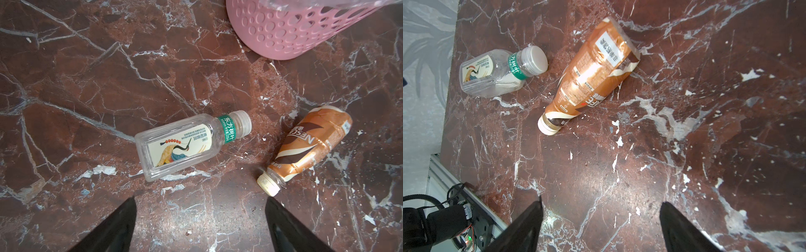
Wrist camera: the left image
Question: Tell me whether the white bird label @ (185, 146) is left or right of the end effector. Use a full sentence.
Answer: To center on the white bird label @ (185, 146), the arm must translate left.

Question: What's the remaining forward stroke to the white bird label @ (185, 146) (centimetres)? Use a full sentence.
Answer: The axial distance from the jaws to the white bird label @ (185, 146) is 8.1 centimetres.

